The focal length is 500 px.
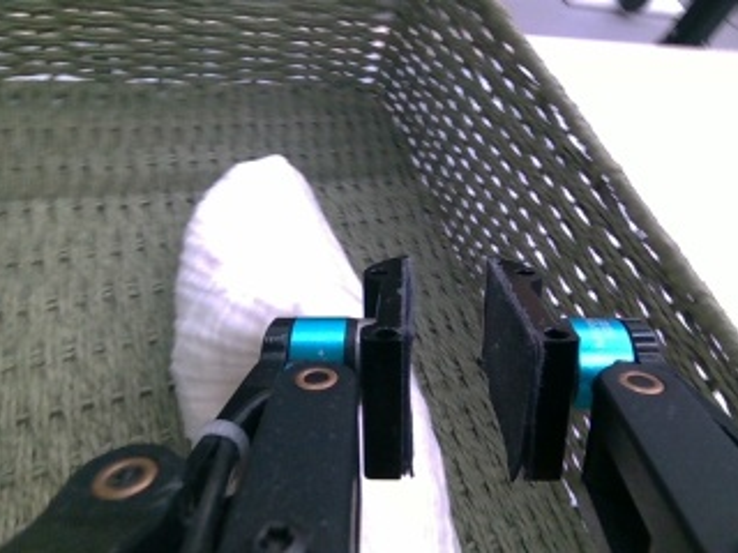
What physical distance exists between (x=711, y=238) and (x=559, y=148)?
0.813 ft

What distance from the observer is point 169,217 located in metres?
0.253

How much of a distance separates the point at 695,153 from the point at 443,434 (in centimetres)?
36.9

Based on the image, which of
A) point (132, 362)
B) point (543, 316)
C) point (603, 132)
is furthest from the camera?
point (603, 132)

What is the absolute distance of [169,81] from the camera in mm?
300

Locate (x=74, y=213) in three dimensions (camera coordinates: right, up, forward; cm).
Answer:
(-13.8, 3.0, 24.4)

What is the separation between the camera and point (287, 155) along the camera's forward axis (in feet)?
0.968

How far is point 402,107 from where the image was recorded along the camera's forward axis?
12.48 inches

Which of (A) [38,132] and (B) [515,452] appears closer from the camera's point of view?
(B) [515,452]

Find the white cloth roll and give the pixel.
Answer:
(247,270)

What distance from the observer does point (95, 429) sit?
0.637 feet

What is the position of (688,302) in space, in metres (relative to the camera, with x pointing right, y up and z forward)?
(0.102, -0.009, 0.153)

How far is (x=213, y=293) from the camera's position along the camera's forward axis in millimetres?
190

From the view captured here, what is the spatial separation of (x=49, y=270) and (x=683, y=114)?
0.518 meters

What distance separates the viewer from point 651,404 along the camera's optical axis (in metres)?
0.062

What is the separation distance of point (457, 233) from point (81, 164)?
0.643 ft

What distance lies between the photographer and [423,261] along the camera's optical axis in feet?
0.902

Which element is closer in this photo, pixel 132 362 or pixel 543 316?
pixel 543 316
